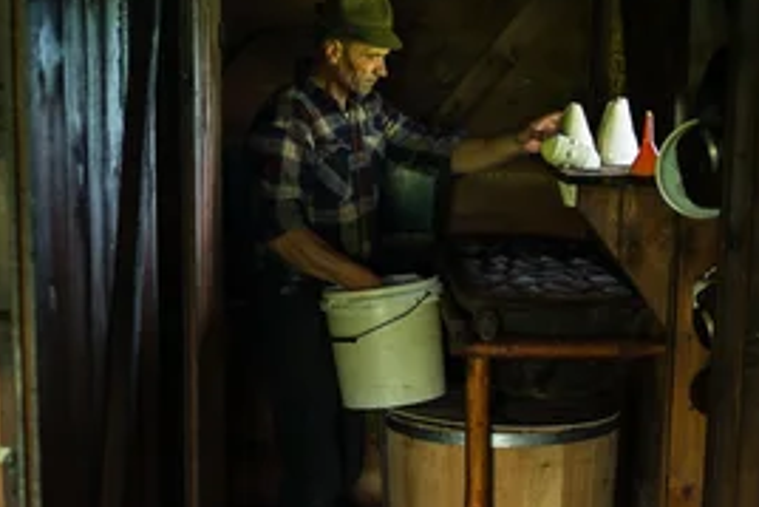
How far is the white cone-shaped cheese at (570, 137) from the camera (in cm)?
627.0
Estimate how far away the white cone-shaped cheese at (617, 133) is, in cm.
599.6
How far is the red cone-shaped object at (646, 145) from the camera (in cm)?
581.2
